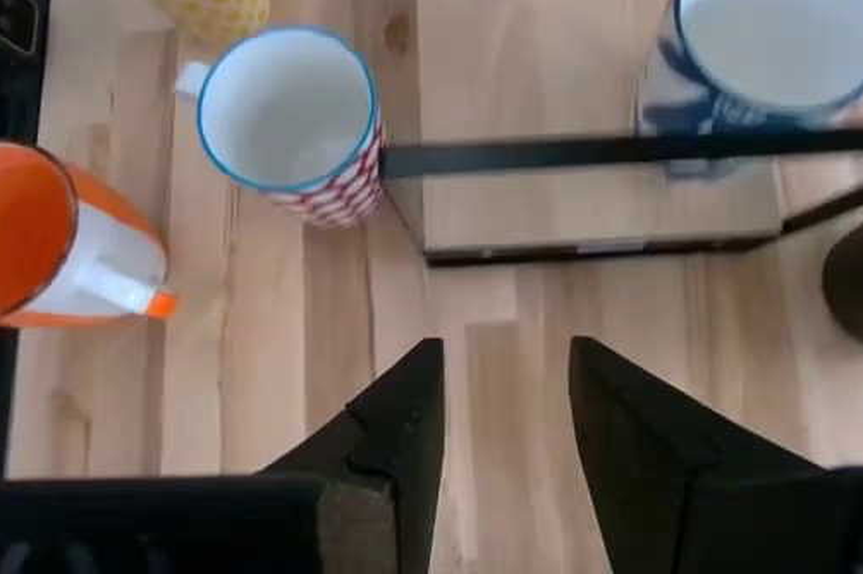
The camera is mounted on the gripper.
Input: How far left or right should I steer the arm to line up with the blue-patterned white mug at (772, 47)? A rough figure will do. Spell it out.
Output: Right twelve centimetres.
Input: Would you say the orange-rimmed mug at (31, 253) is left or right of the gripper?
Output: Left.
Input: How far must the end effector move forward until its tips are level with the blue-patterned white mug at (772, 47)? A rough figure will do. Spell it out.
Output: Fifteen centimetres.
Input: Which way, up or down in its own camera frame, should the end effector shift to point directly at the blue-patterned white mug at (772, 47)?
Output: Up.
